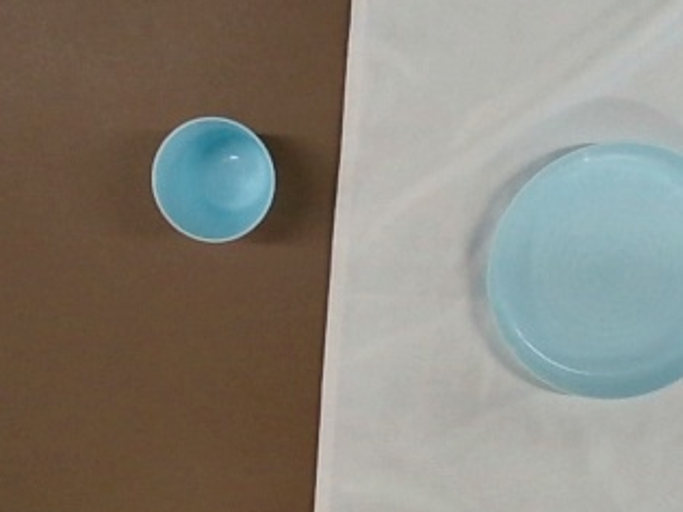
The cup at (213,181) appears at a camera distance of 59.2 centimeters.
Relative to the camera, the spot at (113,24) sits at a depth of 59.1 centimeters.
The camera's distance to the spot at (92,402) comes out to 62.6 centimeters.
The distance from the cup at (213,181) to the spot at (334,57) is 12.0 centimeters.
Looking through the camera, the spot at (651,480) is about 63.1 centimeters away.
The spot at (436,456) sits 63.1 centimeters from the camera.
